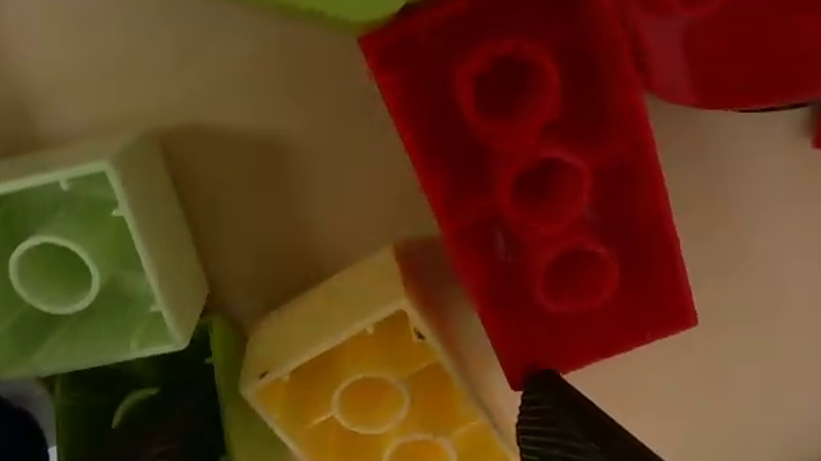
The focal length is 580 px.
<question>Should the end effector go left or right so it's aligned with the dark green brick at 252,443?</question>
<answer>left</answer>
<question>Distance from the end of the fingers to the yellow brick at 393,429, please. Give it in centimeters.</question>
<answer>around 1.2 centimeters</answer>
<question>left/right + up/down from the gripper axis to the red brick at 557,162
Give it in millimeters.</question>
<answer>right 29 millimeters, then up 39 millimeters</answer>
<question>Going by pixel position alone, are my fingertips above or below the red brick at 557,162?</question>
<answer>below</answer>
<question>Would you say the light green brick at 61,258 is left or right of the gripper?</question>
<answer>left</answer>
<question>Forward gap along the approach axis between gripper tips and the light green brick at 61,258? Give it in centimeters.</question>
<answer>around 1.2 centimeters</answer>
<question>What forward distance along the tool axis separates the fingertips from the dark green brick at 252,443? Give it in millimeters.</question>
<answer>around 8 millimeters</answer>
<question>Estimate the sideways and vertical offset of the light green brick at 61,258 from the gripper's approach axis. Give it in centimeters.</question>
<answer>left 5.1 centimeters, then up 2.1 centimeters</answer>
